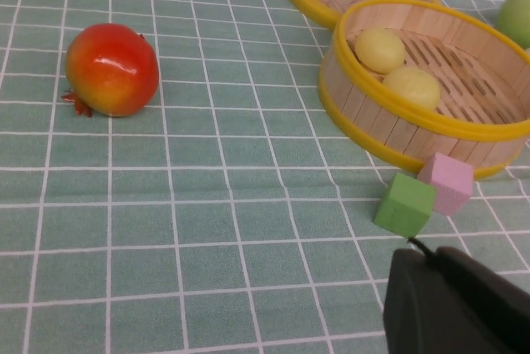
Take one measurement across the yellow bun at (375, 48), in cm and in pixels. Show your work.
Physical size: about 5.3 cm
Endpoints: (356, 38), (403, 62)
Size in the image = sqrt((403 - 356)^2 + (62 - 38)^2) = 53 px
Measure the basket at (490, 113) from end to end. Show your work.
Physical size: about 19.2 cm
Endpoints: (332, 41), (526, 138)
Size in the image = sqrt((526 - 332)^2 + (138 - 41)^2) = 217 px
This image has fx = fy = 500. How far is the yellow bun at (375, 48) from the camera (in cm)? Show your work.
Depth = focal length * physical size / size in the image = 500 * 5.3 / 53 = 50.0 cm
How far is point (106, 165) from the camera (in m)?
0.402
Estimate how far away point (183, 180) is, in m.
0.407
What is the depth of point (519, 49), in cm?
52.7
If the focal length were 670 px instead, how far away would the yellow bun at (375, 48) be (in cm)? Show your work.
Depth = focal length * physical size / size in the image = 670 * 5.3 / 53 = 67.0 cm
